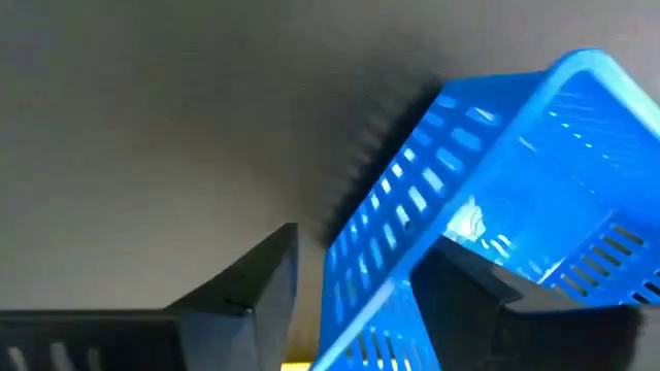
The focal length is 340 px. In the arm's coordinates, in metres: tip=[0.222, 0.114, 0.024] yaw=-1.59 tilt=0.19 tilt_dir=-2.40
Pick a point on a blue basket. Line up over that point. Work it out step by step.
Blue basket: at (521, 176)
Spot straight below the gripper: (361, 242)
Gap right in the picture ≈ 0.081 m
Gap up in the picture ≈ 0.001 m
Picture right, in the arm's axes = (cos(yaw), sin(yaw)) = (cos(-1.59), sin(-1.59)) = (-0.019, -1.000)
Picture up, in the arm's axes = (-sin(yaw), cos(yaw)) = (1.000, -0.019)
Move = gap right × picture right + gap up × picture up = 0.081 × (-0.019, -1.000) + 0.001 × (1.000, -0.019) = (-0.001, -0.081) m
New position = tip + move = (0.222, 0.114) + (-0.001, -0.081) = (0.221, 0.033) m
Length of the move = √((-0.001)² + (-0.081)²) = 0.081 m
Lined up already (within 0.02 m)? 0.081 ≥ 0.02, so no
